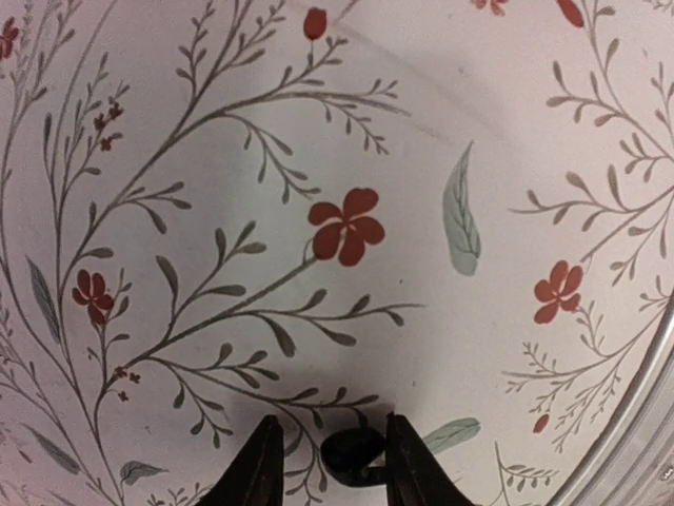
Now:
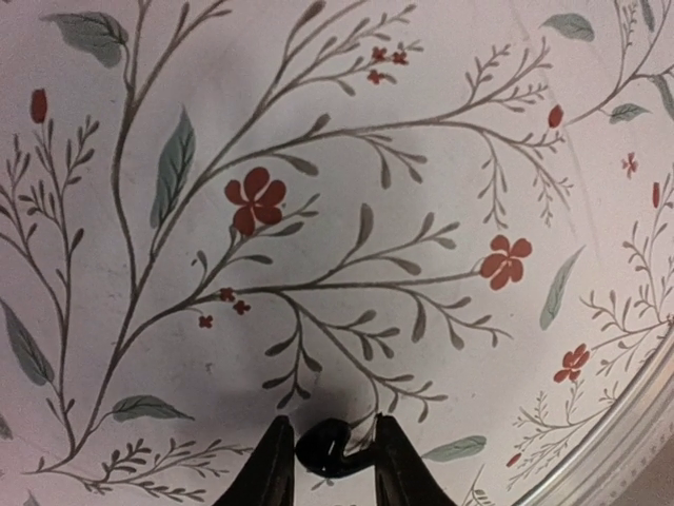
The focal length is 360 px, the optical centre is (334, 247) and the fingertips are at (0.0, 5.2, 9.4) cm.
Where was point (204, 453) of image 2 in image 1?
[197, 496]
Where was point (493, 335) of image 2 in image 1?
[389, 314]
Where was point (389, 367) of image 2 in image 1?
[283, 388]
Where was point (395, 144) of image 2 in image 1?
[149, 190]
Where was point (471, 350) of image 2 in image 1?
[369, 340]
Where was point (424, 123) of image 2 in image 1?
[163, 151]
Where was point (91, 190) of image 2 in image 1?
[20, 334]
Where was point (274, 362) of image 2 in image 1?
[184, 412]
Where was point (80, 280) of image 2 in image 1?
[50, 395]
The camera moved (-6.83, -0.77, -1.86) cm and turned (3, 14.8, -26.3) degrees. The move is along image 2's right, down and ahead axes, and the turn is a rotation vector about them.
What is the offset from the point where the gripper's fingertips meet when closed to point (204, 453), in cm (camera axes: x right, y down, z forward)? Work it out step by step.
In image 1: (197, 496)
Lens distortion: too large to triangulate
Depth by eye ~ 9.8 cm
Right of the camera ~ -4.2 cm
Down from the camera ~ 6.6 cm
From the fingertips = (right, down, depth) - fingertips = (-4.2, 6.6, 9.8) - (0.0, 5.2, 9.4) = (-4.2, 1.4, 0.4) cm
Would closing now pinch that exact spot? maybe
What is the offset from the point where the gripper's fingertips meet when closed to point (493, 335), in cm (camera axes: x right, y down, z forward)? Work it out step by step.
In image 1: (389, 314)
Lens distortion: noticeable, but triangulation still works here
Corrected for the turn = (389, 314) rotated by (-3, -14.8, 26.3) degrees = (258, 330)
Disparity in x = 258 - 493 = -235 px
Pixels from centre = 258 - 334 = -76 px
Depth = (focal length * move right - pixels from centre * move ahead) / disparity = (360 * (-6.83) - (-76) * (-1.86)) / (-235) = (-2458.8 - 141.36) / (-235) = -2600.16 / (-235) = 11.1 cm
Right of the camera ~ 5.4 cm
Down from the camera ~ 3.0 cm
From the fingertips = (right, down, depth) - fingertips = (5.4, 3.0, 11.1) - (0.0, 5.2, 9.4) = (5.4, -2.2, 1.7) cm
Would closing now pinch that exact spot? no
